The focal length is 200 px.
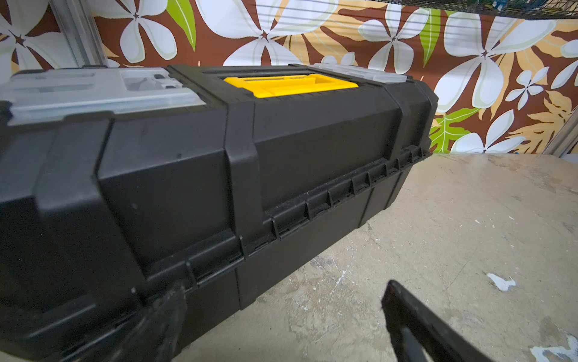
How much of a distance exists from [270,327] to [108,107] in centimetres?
20.0

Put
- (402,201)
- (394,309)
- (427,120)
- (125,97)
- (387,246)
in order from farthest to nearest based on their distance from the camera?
(402,201)
(387,246)
(427,120)
(125,97)
(394,309)

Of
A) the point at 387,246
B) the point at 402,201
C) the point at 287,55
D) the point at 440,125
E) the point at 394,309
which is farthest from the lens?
the point at 440,125

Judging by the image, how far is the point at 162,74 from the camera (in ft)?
0.55

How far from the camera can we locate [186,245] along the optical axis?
0.374 feet

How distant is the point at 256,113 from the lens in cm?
12.4

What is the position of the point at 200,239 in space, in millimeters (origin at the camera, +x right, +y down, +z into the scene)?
(-50, 33, 118)

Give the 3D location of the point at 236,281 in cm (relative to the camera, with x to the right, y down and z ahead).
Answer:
(-4.0, 7.7, 16.1)

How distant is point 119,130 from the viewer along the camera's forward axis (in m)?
0.09

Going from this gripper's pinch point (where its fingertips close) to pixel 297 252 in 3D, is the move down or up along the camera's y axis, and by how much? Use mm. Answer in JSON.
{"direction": "down", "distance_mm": 20}

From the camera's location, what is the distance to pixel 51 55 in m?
0.32

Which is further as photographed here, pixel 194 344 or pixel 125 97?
pixel 194 344

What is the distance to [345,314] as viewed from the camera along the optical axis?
204mm

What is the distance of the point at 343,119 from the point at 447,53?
495 millimetres

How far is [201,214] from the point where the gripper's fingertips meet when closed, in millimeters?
59

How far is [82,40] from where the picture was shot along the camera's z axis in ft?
1.15

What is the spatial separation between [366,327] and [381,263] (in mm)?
78

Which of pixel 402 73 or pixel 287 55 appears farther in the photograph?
pixel 402 73

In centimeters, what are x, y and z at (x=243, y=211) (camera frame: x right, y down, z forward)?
(-2.7, 1.9, 12.4)

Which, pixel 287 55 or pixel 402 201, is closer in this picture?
pixel 402 201

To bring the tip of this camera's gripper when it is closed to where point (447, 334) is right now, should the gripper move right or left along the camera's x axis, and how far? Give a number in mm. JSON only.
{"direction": "right", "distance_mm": 51}

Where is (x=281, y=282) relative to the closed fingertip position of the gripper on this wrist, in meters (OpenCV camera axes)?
(-0.007, 0.058, 0.131)

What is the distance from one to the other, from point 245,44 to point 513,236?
552mm

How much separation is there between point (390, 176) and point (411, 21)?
1.253 feet

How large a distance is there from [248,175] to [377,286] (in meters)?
0.21

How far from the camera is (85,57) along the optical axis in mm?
362

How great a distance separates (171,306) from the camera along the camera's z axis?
0.08m
